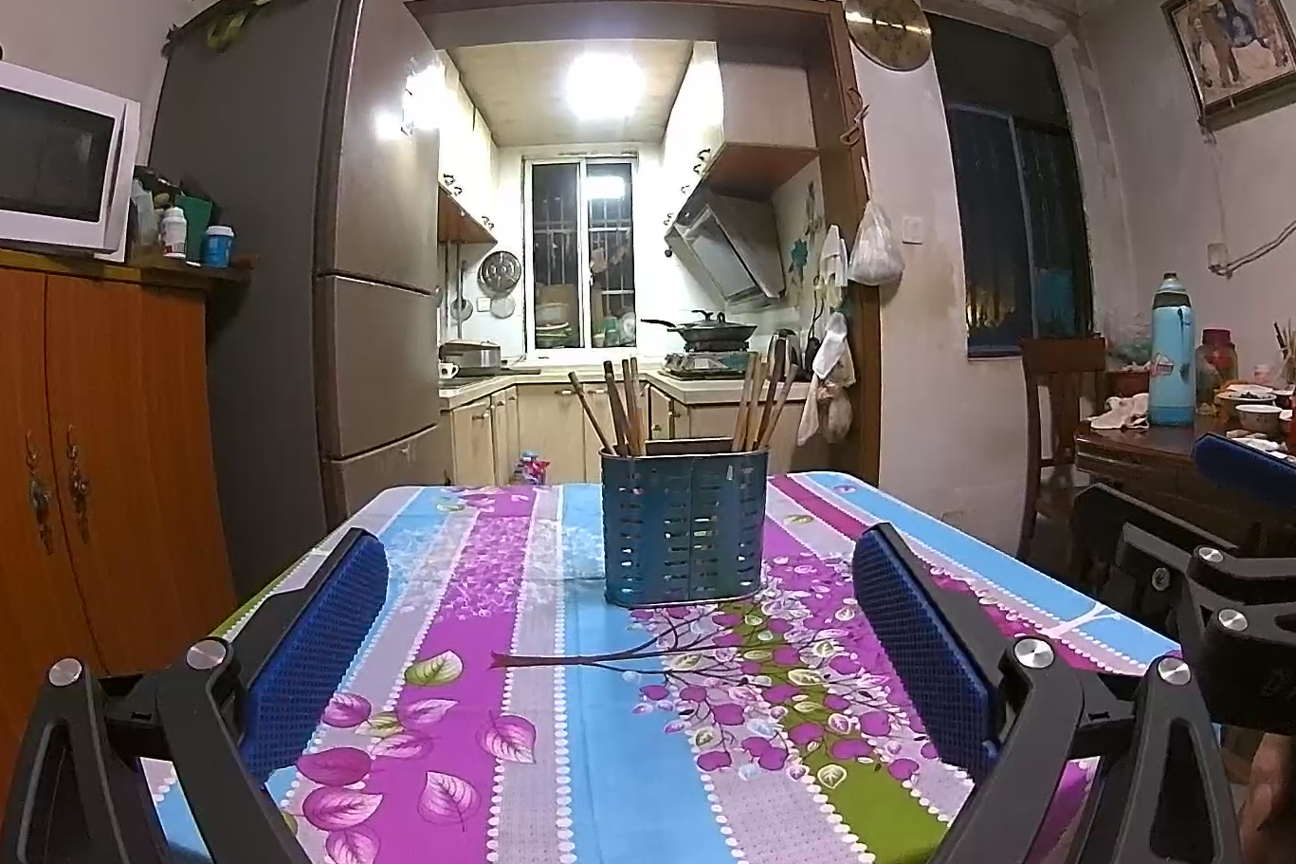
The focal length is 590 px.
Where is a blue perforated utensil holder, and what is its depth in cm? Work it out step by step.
Location: (684, 516)
Opposite edges: (603, 525), (763, 522)
Apparent size = sqrt((763 - 603)^2 + (525 - 522)^2) = 160 px
Physical size: about 14.0 cm
Depth = focal length * physical size / apparent size = 590 * 14.0 / 160 = 51.6 cm
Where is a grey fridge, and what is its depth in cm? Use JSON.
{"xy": [300, 126], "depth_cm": 98.8}
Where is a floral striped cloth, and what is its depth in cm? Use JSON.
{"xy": [526, 756], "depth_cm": 28.0}
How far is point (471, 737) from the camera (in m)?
0.30
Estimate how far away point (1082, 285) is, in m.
1.85
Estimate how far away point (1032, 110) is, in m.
1.81
